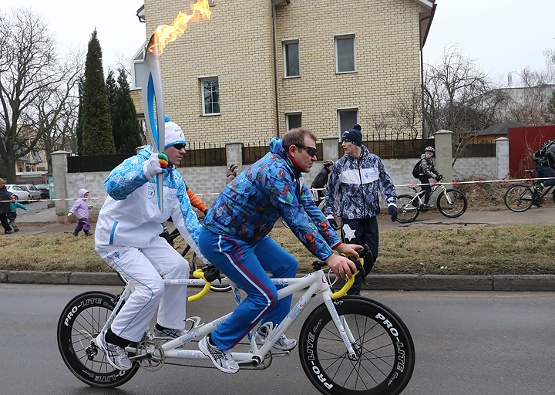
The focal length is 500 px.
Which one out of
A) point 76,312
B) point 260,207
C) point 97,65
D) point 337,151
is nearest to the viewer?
point 260,207

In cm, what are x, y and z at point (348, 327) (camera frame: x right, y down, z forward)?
(47, 86, 330)

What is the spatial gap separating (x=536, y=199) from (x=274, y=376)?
1137cm

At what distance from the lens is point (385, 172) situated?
6150 mm

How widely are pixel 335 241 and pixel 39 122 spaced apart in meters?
41.5

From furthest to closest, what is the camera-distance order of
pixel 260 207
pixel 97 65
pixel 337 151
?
pixel 97 65 → pixel 337 151 → pixel 260 207

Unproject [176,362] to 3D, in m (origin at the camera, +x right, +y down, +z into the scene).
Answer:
(-0.72, 1.19, 3.60)

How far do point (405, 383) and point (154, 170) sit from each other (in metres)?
2.14

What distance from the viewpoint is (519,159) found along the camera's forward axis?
652 inches

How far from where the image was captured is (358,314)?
10.8ft

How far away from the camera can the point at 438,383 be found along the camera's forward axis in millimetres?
3683

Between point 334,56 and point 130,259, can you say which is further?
point 334,56

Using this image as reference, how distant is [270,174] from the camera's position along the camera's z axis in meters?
3.10

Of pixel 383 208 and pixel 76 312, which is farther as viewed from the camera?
pixel 383 208

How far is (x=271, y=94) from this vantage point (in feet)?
61.9

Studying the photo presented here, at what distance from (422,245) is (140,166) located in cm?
592

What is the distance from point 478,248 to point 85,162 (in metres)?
12.8

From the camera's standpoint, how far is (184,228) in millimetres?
4006

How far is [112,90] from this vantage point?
2238 centimetres

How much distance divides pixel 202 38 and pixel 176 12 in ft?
4.25

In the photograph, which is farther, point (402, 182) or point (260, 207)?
point (402, 182)

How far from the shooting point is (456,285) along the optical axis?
6.55 metres

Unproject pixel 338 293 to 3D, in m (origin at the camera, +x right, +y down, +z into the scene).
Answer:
(0.40, 0.63, 3.28)
